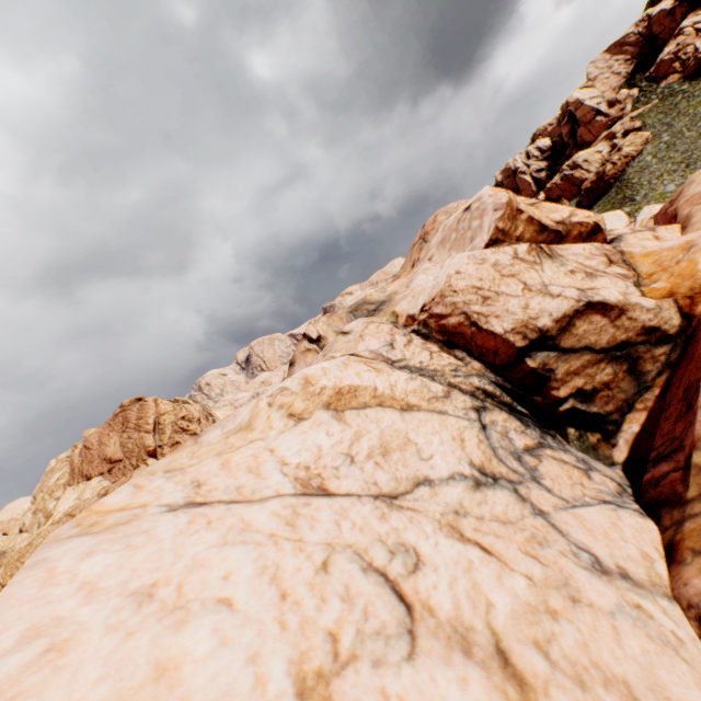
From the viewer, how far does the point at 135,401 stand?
215 ft

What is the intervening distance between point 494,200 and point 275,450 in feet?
48.4

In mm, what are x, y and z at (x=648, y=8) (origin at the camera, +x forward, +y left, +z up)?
(61250, -52158, 59814)

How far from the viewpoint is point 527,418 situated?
1242 cm

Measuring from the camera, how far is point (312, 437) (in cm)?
927

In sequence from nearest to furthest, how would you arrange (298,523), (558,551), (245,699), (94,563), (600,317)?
(245,699) → (94,563) → (298,523) → (558,551) → (600,317)

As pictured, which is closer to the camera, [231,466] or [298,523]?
[298,523]

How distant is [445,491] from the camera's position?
8297 millimetres

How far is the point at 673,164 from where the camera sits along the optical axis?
46000 mm

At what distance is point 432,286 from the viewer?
14656mm

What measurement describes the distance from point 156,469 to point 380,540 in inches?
202

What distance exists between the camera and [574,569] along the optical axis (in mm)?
6652

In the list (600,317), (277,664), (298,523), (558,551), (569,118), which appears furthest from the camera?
(569,118)

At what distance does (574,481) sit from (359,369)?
6850 millimetres

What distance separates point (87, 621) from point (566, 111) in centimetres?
9446

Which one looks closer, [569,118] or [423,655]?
[423,655]

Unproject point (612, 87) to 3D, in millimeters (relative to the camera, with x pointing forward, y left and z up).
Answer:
(63781, -47736, 47936)

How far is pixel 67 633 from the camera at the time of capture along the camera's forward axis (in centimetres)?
405

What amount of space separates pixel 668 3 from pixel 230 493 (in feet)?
307

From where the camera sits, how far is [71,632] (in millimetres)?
4059

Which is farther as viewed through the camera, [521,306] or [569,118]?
[569,118]

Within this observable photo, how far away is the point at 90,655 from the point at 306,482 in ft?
13.8

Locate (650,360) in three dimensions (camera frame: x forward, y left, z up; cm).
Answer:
(1145, -978, -34)
